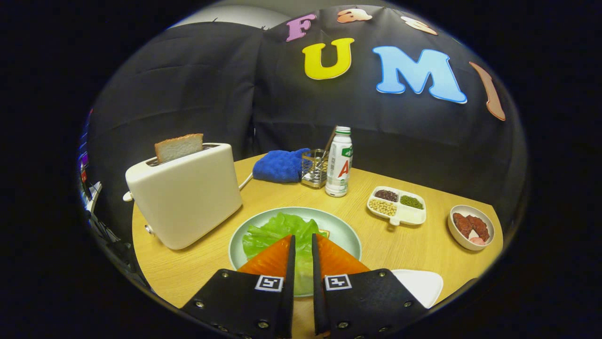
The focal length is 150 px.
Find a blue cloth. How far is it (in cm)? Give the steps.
Location: (279, 165)
Endpoints: (252, 168), (301, 165)
Apparent size = √((301 - 252)² + (168 - 165)²) = 49 px
Physical size ≈ 17.2 cm
Distance from the camera = focal length × physical size / apparent size = 150 × 17.2 / 49 = 52.7 cm
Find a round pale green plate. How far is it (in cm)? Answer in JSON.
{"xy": [345, 230], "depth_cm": 25.9}
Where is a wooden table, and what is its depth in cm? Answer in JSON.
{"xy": [197, 268], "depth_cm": 16.6}
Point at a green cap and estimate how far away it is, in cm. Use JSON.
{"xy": [342, 131], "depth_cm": 36.0}
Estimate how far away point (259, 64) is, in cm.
78.6
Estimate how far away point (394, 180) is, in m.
0.522
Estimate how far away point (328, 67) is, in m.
0.543
